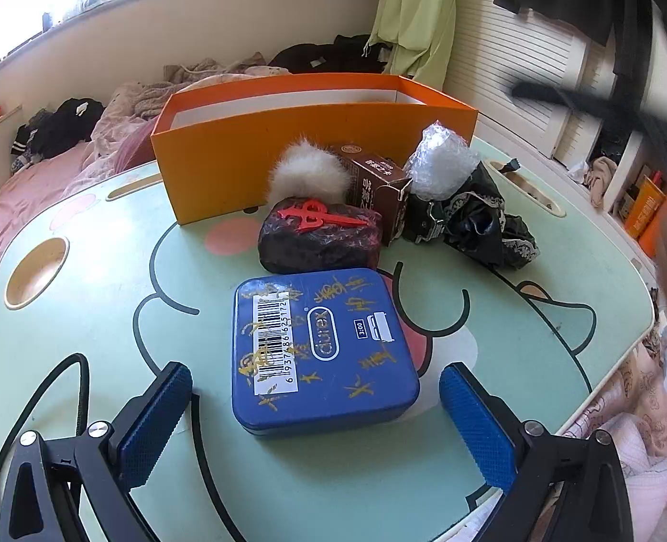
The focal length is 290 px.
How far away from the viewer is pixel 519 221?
156 mm

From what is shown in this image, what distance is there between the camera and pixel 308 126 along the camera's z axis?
0.16 meters

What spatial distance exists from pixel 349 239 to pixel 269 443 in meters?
0.10

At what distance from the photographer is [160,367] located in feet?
0.37

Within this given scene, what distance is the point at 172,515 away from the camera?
2.74 inches

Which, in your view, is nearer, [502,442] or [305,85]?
[502,442]

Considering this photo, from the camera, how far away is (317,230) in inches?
5.40

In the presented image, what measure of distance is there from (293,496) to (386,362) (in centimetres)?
6.2

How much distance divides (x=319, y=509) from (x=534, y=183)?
34.1cm

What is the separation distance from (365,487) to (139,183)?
28.5cm

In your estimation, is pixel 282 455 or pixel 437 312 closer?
pixel 282 455

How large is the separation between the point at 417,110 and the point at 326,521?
0.23 meters

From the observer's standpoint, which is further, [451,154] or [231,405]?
[451,154]

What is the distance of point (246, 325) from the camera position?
0.11 metres

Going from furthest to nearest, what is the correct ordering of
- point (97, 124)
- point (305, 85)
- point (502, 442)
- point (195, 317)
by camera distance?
point (97, 124), point (305, 85), point (195, 317), point (502, 442)

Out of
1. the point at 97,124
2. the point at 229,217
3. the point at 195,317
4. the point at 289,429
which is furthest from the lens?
the point at 97,124

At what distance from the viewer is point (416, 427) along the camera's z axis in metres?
0.11

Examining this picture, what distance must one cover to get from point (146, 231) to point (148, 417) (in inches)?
5.99

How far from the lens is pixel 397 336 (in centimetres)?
10.8

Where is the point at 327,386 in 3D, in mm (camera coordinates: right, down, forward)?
(-2, 39, 94)

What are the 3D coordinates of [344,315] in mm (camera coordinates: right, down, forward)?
(4, 17, 113)

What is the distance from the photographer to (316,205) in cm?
14.7

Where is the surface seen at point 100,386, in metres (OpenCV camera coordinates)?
(-0.111, 0.055, 0.100)
